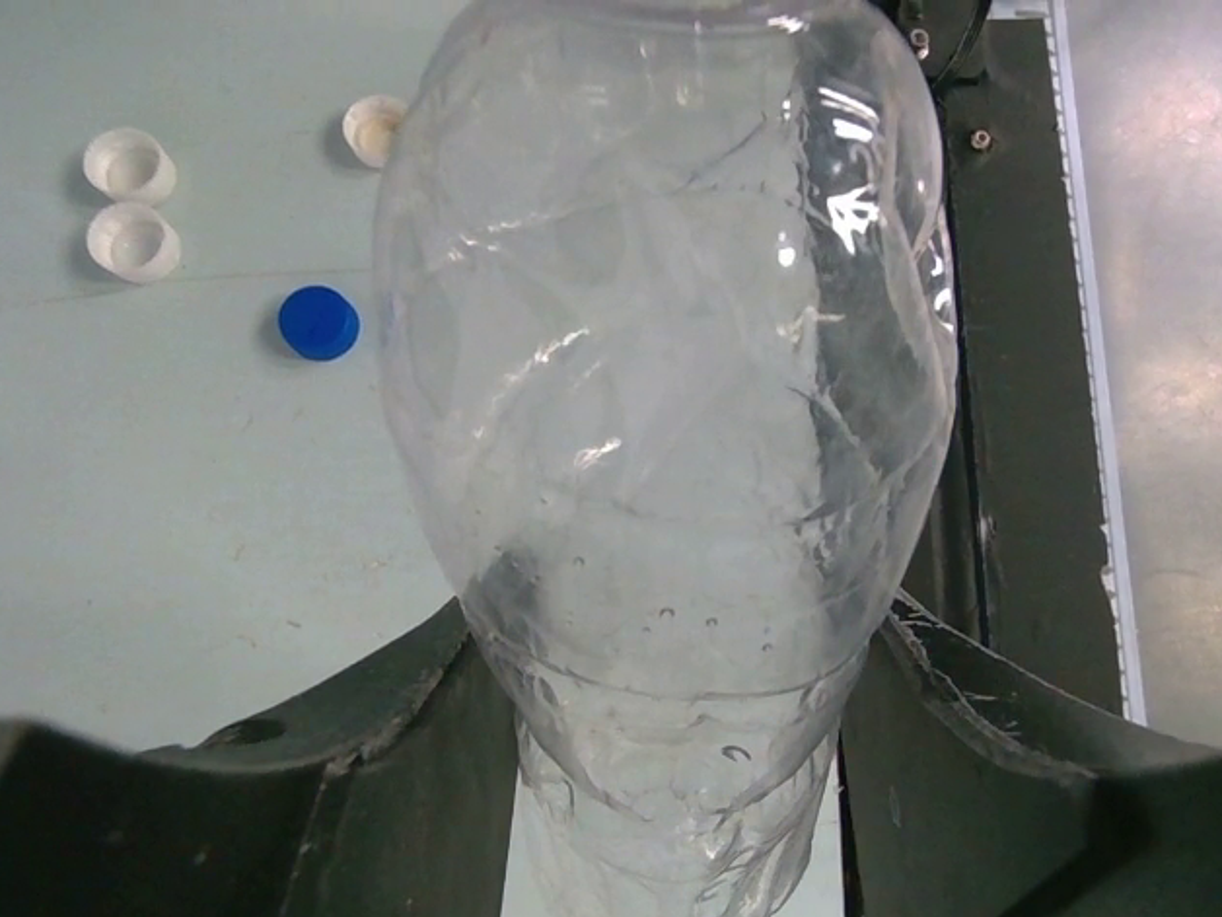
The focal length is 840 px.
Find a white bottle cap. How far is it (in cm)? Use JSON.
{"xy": [374, 115], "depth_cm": 37.1}
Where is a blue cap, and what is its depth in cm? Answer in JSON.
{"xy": [318, 320], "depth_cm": 34.8}
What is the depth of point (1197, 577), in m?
0.370
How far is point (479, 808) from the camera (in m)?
0.102
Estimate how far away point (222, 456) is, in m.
0.343
